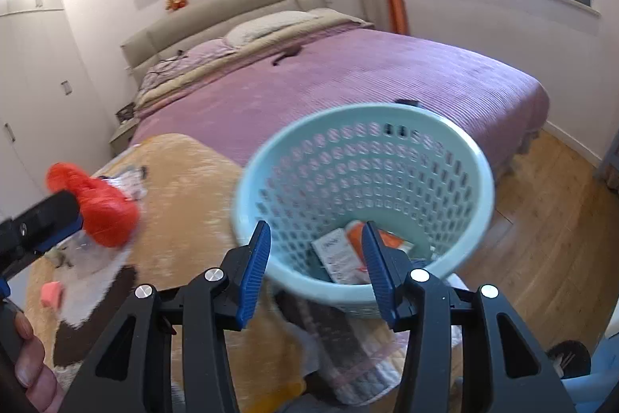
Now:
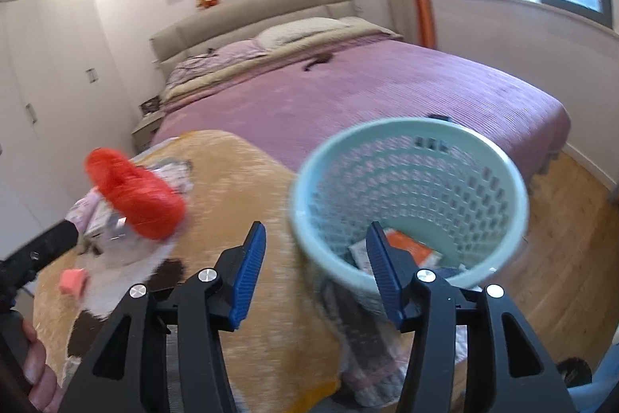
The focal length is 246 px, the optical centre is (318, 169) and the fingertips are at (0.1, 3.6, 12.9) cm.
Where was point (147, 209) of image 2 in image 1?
[101, 218]
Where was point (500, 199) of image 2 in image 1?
[465, 184]
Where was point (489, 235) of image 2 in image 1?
[456, 223]
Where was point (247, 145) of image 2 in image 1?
[199, 146]
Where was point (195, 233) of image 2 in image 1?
[146, 238]
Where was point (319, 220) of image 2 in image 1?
[271, 217]
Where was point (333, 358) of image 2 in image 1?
[289, 360]
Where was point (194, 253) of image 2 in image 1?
[145, 258]
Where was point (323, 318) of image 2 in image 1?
[275, 320]
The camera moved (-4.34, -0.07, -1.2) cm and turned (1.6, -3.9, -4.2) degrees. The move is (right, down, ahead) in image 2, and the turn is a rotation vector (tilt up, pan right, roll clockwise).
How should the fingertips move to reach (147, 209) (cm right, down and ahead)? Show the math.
Same point in image 1: (101, 218)
Lens distortion: too large to triangulate
Depth by eye ≈ 20.0 cm
Right of the camera ≈ -17.0 cm
Down from the camera ≈ 3.9 cm
From the fingertips = (right, down, depth) - fingertips = (-17.0, 3.9, 20.0) - (0.1, 3.6, 12.9) = (-17.1, 0.3, 7.1) cm
Between the fingers? no
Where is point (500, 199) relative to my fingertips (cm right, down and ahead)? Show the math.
Same point in image 1: (465, 184)
Lens distortion: too large to triangulate
Depth by eye ≈ 23.4 cm
Right of the camera ≈ 21.8 cm
Down from the camera ≈ 3.6 cm
From the fingertips = (right, down, depth) - fingertips = (21.8, 3.6, 23.4) - (0.1, 3.6, 12.9) = (21.7, 0.0, 10.5) cm
Between the fingers? no
